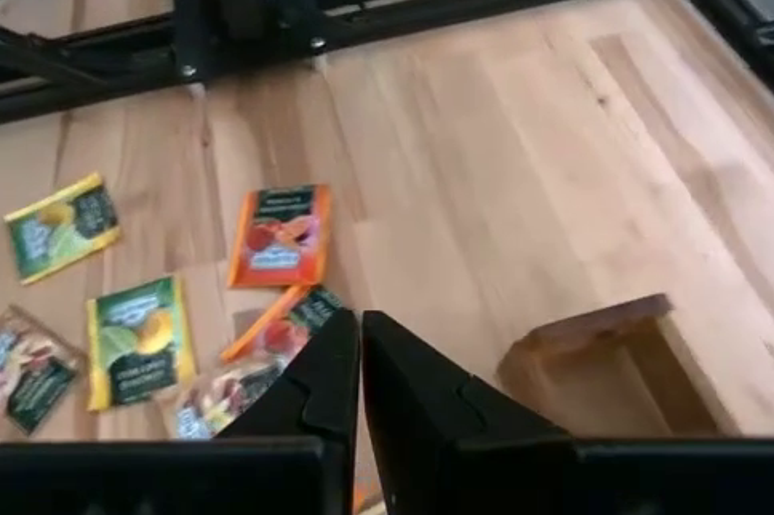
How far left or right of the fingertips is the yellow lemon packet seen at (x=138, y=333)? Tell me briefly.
From here, 0.125 m left.
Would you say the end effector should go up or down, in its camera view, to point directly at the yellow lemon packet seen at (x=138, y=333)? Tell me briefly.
Needs to go down.
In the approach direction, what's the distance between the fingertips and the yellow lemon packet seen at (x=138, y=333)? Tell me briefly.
0.191 m along the approach axis.
